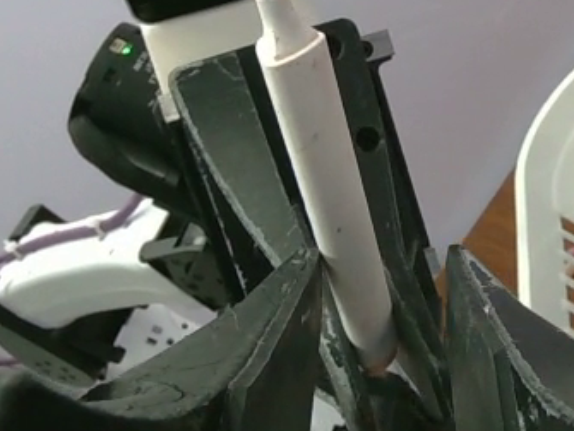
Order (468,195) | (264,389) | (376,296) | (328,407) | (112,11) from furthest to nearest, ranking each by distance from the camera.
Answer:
(468,195) → (112,11) → (328,407) → (376,296) → (264,389)

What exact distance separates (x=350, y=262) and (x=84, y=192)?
2.313 feet

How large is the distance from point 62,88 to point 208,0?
0.589 m

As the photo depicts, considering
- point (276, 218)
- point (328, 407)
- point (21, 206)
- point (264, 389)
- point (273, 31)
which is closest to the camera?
point (264, 389)

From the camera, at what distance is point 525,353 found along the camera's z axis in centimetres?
8.6

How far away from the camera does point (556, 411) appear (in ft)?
0.208

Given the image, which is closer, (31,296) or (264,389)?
(264,389)

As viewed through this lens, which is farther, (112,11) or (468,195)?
(468,195)

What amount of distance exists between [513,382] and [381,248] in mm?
94

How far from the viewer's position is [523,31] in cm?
81.4

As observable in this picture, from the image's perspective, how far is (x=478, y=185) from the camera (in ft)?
2.848

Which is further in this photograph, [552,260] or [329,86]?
[552,260]

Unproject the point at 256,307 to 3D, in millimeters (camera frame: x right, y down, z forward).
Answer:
(-5, 14, 109)

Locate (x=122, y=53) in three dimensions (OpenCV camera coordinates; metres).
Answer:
(-0.066, -0.067, 0.285)

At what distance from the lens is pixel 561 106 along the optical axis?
1.675 feet

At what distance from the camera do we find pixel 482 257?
79.4 cm

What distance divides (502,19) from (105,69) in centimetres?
65.3

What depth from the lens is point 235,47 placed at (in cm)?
22.9

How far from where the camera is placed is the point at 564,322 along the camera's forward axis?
0.421m

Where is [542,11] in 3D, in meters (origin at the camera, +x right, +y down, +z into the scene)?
(0.323, -0.261, 0.809)

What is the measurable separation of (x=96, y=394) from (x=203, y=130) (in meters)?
0.130

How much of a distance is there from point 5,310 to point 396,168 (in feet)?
1.202

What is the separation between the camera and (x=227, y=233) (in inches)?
8.53
